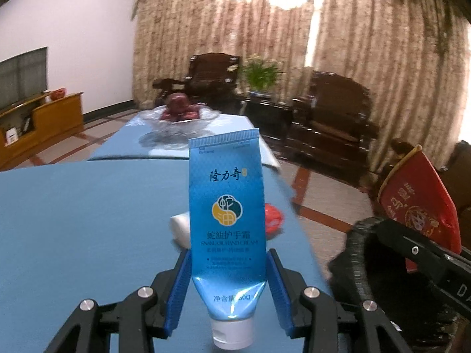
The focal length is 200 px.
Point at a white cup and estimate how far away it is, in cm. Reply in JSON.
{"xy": [180, 230], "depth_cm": 25.6}
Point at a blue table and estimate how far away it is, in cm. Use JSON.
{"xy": [63, 236], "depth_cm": 26.0}
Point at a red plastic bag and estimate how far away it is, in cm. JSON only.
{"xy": [273, 218], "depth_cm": 31.6}
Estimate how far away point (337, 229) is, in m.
1.12
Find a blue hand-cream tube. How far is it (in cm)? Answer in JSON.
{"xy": [228, 213], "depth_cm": 11.5}
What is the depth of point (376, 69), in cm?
146.5
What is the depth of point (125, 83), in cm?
290.8
